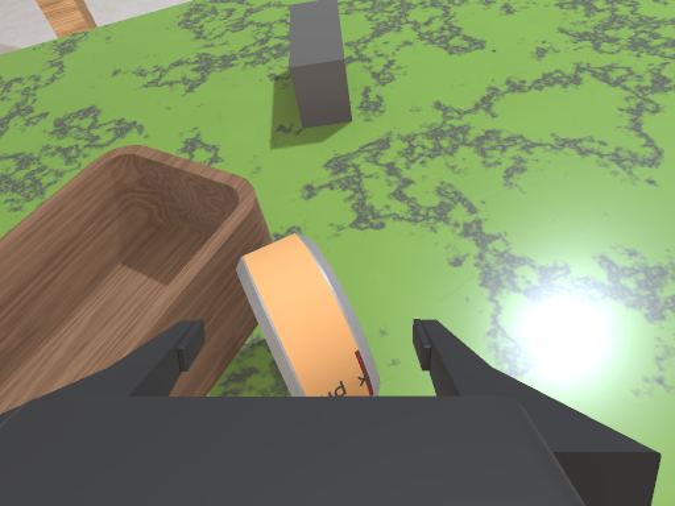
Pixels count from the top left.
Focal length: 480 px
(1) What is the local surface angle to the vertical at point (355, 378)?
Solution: Approximately 22 degrees.
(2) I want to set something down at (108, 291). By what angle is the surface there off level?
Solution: Approximately 0 degrees.
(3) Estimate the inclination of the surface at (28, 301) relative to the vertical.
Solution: Approximately 0 degrees.
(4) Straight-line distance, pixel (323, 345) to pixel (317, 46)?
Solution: Approximately 26 centimeters.
